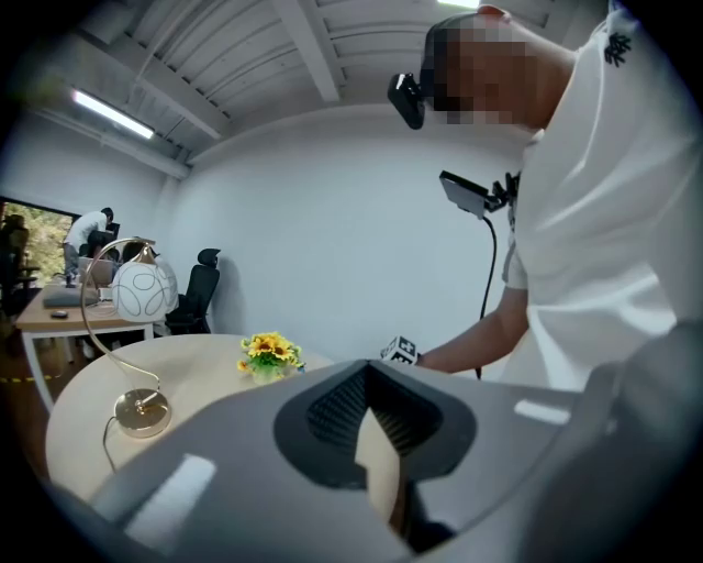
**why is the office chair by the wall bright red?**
It isn't red, it's black.

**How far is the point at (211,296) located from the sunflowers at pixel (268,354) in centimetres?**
114

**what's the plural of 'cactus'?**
cacti or cactuses

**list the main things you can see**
lamp, flowers, round table, desk, office chair, people, gripper

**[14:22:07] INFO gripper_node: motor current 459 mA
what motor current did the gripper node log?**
The gripper node logged a motor current of 459 mA.

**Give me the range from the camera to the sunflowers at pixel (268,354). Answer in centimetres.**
46

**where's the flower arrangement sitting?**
It's on the round table, to the right of the lamp.

